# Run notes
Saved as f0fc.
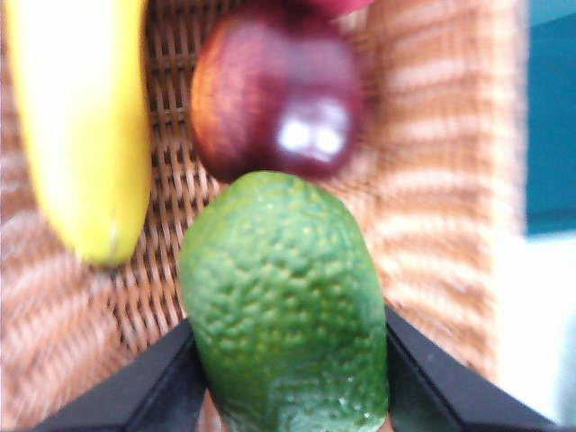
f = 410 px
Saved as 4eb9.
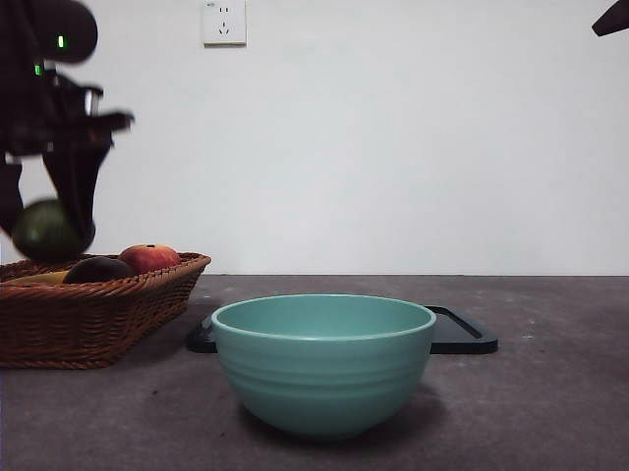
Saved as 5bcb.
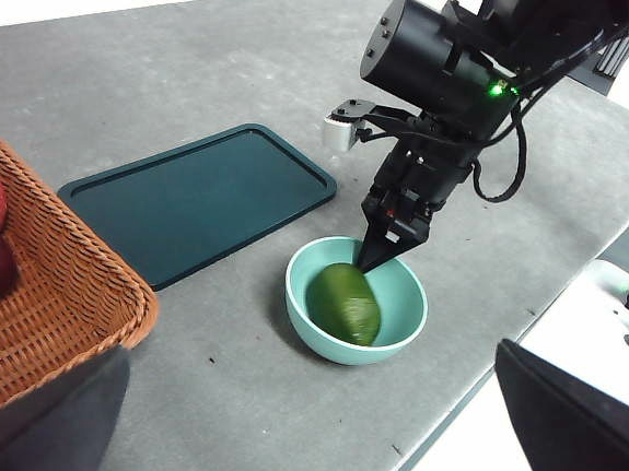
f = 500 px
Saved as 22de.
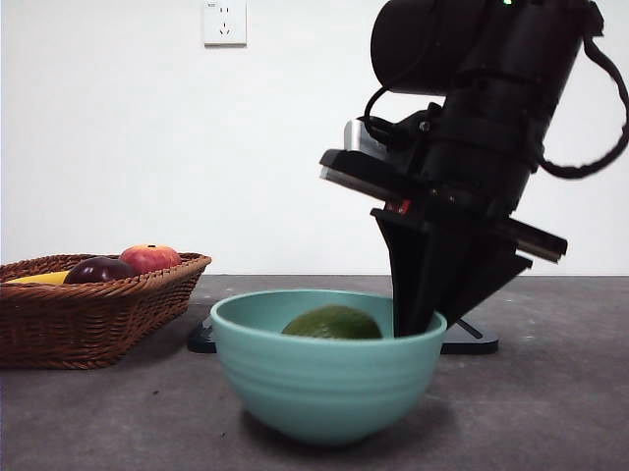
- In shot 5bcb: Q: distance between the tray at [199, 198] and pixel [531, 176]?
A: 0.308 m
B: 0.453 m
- B
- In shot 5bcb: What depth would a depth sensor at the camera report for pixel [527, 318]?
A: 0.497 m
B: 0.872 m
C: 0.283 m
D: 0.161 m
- A
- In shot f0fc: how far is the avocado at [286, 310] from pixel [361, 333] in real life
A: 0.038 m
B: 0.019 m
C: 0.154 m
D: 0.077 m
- B
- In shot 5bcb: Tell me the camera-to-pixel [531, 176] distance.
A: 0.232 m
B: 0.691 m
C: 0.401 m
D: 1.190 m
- B
